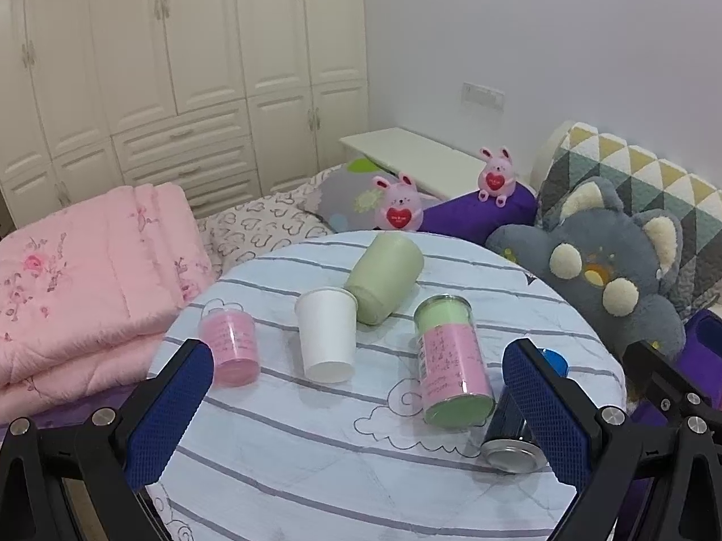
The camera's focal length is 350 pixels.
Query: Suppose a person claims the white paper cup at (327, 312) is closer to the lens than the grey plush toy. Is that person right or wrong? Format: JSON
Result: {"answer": "right"}
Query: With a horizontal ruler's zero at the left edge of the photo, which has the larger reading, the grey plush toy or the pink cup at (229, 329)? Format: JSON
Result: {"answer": "the grey plush toy"}
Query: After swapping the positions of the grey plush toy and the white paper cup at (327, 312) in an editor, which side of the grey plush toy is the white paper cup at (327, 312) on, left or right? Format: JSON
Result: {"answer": "right"}
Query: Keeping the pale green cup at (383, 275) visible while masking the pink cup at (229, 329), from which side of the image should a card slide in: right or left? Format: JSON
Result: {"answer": "left"}
